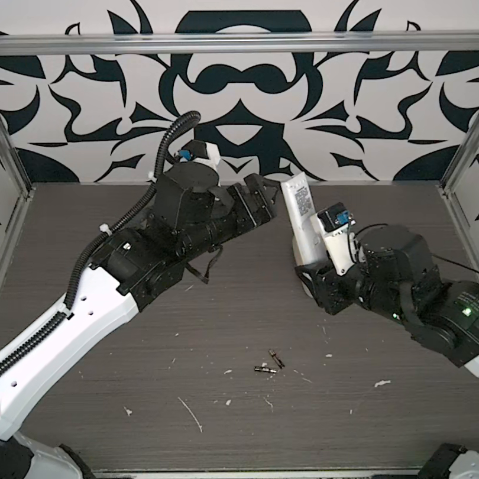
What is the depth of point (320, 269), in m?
0.623
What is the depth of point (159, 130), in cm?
113.5
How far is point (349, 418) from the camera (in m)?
0.845
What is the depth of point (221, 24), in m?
0.935
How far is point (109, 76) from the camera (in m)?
1.031
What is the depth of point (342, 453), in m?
0.802
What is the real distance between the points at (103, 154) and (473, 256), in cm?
98.9
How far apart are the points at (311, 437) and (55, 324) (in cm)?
58.6
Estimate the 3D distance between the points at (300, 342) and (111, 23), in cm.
77.5
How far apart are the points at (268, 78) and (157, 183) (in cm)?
65.2
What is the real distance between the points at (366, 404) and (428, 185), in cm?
67.5
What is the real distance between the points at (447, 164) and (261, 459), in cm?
91.5
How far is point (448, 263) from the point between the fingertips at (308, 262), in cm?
20.0
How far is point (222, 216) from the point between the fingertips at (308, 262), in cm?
20.2
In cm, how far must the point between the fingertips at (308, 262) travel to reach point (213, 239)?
21.2
